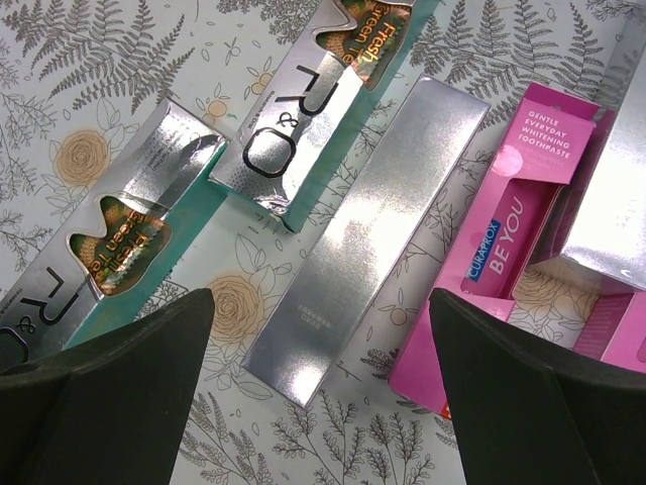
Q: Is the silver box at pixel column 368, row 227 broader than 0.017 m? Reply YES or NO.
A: YES.
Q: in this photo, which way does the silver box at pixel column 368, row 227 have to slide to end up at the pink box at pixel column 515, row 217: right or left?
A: right
